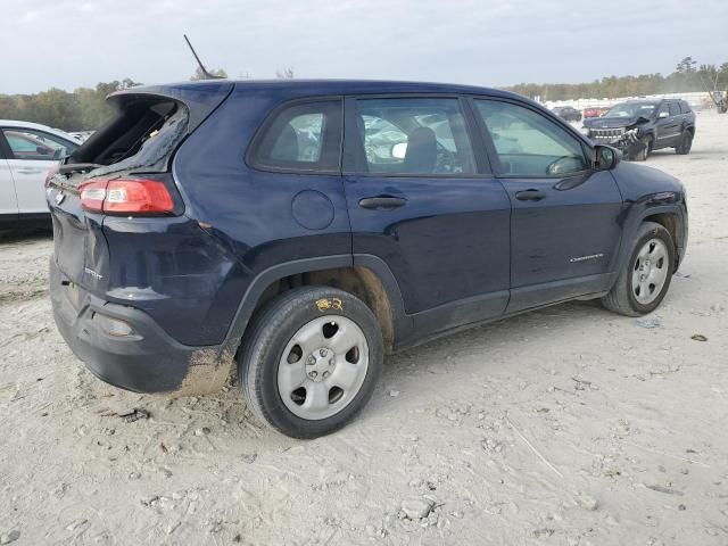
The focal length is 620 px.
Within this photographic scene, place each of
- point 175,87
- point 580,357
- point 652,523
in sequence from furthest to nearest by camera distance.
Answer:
1. point 580,357
2. point 175,87
3. point 652,523

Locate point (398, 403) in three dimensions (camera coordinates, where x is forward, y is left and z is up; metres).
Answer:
(3.46, -0.19, -0.72)

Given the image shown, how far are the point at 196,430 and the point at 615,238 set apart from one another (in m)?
3.06

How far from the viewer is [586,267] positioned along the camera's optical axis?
4.24 m

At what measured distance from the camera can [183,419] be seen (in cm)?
333

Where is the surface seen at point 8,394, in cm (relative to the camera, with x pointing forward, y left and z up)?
(364, 208, -71)

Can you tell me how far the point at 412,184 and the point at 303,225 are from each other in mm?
726

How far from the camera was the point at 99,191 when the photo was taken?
8.80 feet

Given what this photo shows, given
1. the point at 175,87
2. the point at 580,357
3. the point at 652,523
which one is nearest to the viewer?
the point at 652,523

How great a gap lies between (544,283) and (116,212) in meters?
2.61

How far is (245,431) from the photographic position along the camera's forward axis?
3197 mm

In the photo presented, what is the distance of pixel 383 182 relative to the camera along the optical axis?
3205mm

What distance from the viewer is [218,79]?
122 inches

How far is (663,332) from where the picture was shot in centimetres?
444

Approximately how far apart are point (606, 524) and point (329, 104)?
227cm

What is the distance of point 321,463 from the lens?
290cm

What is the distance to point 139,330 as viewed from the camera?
264 cm

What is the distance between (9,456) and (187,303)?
49.0 inches

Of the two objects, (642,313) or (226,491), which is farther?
(642,313)

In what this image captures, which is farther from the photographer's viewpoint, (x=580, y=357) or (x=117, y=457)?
(x=580, y=357)

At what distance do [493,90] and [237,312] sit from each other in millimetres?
2176

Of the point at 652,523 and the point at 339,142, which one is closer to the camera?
the point at 652,523

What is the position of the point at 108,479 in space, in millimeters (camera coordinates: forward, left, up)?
(2797, 1147, -928)
